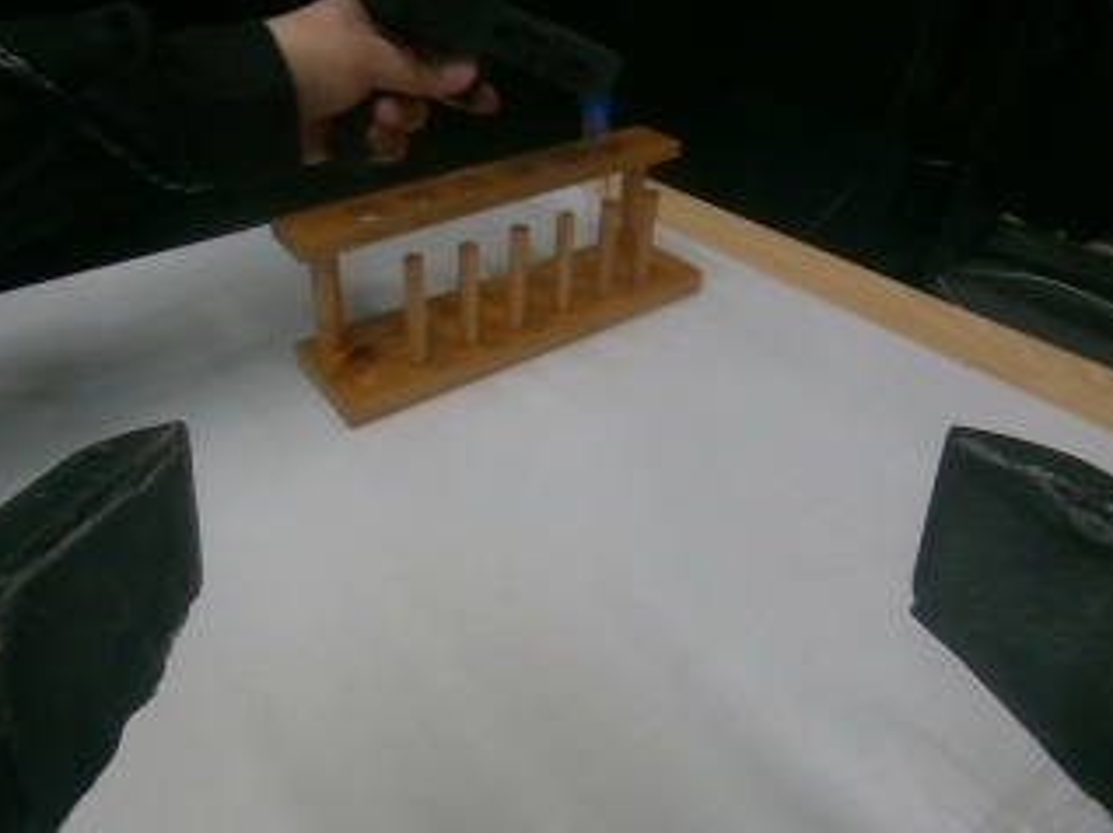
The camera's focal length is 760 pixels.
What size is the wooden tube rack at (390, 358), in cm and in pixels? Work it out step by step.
Physical size ~ 19.7 cm
Edge pixels: (318, 321), (654, 235)
Size in the image = sqrt((654 - 318)**2 + (321 - 235)**2) = 347 px
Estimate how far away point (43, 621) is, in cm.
6.2
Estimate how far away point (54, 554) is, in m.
0.064
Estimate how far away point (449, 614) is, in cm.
28.5
